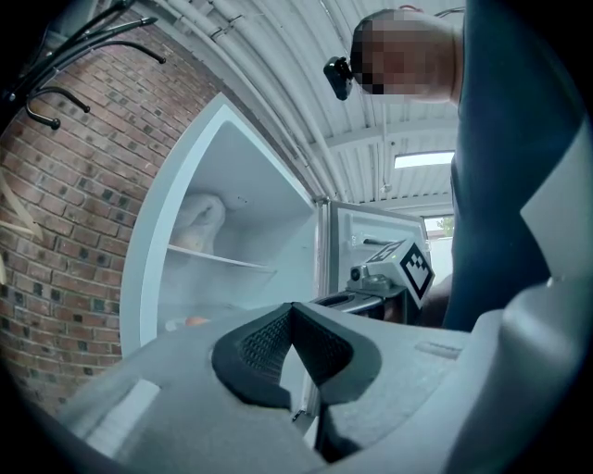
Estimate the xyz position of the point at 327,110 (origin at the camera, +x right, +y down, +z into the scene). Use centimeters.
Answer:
(35.7, -144.8, 127.6)

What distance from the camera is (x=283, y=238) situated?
559 millimetres

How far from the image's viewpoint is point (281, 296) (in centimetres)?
50.8

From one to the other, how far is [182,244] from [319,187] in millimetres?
2084

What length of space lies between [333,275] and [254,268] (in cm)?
33.6

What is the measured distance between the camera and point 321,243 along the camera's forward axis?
0.486m

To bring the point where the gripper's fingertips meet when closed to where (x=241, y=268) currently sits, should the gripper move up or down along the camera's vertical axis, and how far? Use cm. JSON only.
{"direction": "down", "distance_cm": 10.1}

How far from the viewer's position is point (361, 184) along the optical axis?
2.516 m

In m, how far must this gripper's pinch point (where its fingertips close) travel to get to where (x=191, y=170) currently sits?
0.203

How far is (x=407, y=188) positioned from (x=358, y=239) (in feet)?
9.915

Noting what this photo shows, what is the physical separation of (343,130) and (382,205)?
2.038 metres

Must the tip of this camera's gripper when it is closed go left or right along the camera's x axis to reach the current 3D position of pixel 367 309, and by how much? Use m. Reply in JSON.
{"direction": "right", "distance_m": 0.059}

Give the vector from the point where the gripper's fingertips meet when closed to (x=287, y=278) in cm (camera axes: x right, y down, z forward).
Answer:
(-4.1, 10.8, 40.5)

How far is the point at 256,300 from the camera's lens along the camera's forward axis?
0.548 m

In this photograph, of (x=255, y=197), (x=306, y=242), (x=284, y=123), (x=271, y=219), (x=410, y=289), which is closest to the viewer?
(x=410, y=289)

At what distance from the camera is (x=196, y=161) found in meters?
0.153

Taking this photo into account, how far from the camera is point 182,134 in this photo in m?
0.130

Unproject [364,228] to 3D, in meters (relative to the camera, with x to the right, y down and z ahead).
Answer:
(0.248, -0.027, 0.480)

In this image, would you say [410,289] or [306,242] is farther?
[306,242]

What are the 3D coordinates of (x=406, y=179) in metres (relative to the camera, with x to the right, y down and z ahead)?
(2.085, -1.078, 2.153)

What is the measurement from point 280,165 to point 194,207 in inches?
10.88

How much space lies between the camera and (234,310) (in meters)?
0.576

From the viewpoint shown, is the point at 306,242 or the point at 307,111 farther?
the point at 307,111

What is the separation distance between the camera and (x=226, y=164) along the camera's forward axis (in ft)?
0.966

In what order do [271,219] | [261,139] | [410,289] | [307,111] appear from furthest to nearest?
1. [307,111]
2. [271,219]
3. [261,139]
4. [410,289]

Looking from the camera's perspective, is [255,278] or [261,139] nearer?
[261,139]

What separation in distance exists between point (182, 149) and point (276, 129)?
1515mm
